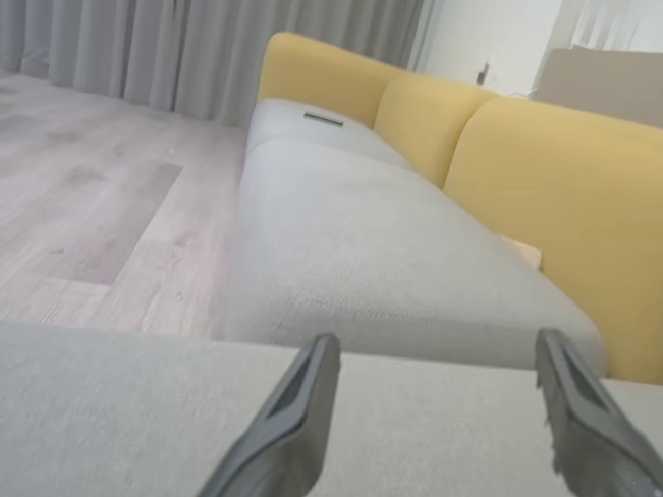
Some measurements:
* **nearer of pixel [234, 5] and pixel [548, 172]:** pixel [548, 172]
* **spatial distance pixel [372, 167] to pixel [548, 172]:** 0.5 m
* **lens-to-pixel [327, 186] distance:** 1.0 m
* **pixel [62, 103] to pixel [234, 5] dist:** 1.2 m
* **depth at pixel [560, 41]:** 1.8 m
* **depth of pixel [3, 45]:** 3.4 m
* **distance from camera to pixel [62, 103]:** 3.0 m
